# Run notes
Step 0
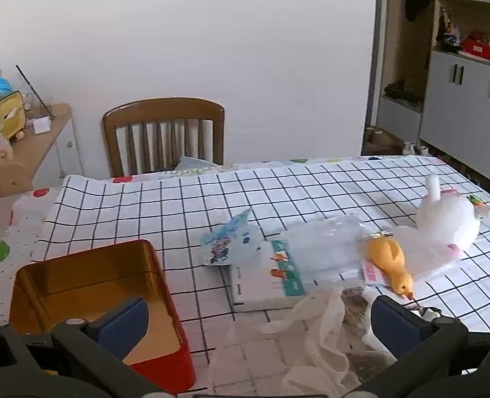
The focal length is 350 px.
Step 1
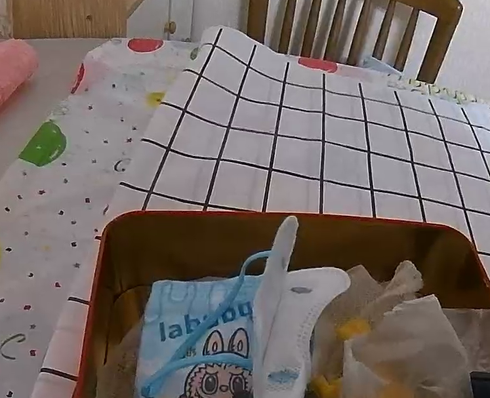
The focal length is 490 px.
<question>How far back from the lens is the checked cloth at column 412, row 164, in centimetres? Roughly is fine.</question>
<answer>I'd estimate 39 centimeters.</answer>
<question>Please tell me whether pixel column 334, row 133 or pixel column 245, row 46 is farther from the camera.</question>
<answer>It's pixel column 245, row 46.</answer>
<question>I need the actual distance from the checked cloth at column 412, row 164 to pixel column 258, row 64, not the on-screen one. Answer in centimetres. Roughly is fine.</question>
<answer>That's roughly 18 centimeters.</answer>
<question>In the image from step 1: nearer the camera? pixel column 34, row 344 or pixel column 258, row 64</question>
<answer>It looks like pixel column 34, row 344 is nearer.</answer>
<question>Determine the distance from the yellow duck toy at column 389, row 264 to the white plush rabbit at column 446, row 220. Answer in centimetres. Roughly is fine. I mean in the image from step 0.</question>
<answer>approx 12 centimeters</answer>
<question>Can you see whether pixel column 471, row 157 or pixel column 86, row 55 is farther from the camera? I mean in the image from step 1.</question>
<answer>It's pixel column 86, row 55.</answer>
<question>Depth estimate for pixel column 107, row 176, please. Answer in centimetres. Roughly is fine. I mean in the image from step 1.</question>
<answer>About 34 centimeters from the camera.</answer>
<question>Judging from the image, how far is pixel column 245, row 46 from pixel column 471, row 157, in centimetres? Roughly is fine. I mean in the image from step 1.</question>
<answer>Roughly 24 centimeters in a straight line.</answer>
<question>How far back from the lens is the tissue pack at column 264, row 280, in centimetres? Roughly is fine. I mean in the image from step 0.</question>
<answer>About 40 centimeters.</answer>
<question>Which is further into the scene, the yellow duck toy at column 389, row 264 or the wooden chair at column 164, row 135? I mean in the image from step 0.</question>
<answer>The wooden chair.</answer>
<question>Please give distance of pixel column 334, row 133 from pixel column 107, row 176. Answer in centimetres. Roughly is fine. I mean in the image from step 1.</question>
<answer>That's roughly 19 centimeters.</answer>
